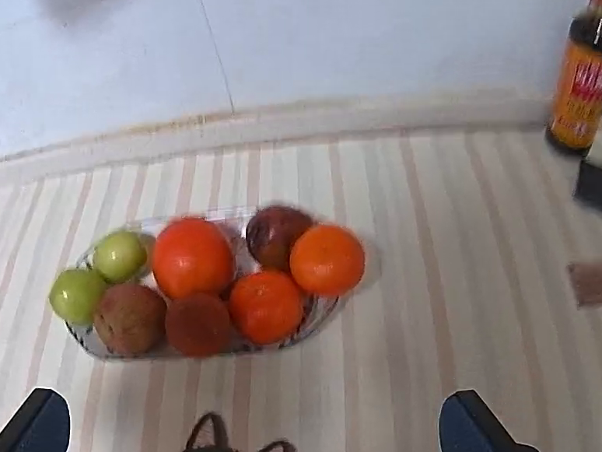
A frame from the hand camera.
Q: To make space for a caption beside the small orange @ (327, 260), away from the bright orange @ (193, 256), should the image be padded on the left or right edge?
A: Right.
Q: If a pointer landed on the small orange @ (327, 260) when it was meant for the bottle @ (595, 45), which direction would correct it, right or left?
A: Right.
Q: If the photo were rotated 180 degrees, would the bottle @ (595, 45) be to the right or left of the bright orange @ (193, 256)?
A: Left.
